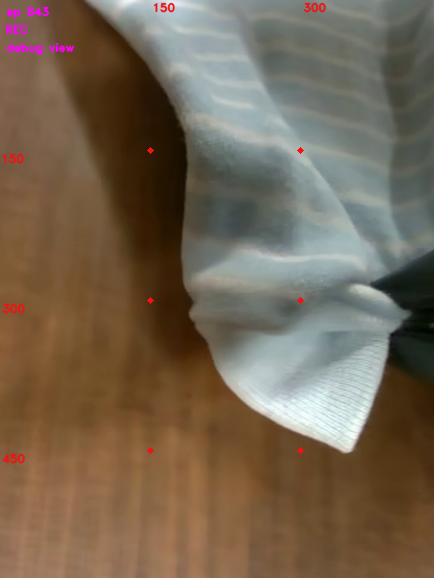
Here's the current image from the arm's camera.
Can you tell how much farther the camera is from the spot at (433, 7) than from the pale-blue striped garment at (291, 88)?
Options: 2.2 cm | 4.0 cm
2.2 cm
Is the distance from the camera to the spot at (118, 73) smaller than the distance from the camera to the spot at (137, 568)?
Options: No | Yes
No
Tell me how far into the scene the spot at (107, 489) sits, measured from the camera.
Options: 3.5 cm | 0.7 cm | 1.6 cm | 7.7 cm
7.7 cm
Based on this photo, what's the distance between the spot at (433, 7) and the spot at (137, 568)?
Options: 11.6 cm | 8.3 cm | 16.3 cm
16.3 cm
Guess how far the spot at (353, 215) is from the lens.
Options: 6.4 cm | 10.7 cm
10.7 cm
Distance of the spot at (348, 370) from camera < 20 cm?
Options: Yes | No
Yes
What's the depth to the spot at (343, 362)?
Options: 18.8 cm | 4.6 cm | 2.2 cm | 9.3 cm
9.3 cm
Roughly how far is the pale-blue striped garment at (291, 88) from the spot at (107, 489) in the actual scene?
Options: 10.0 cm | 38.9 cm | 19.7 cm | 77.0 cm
10.0 cm
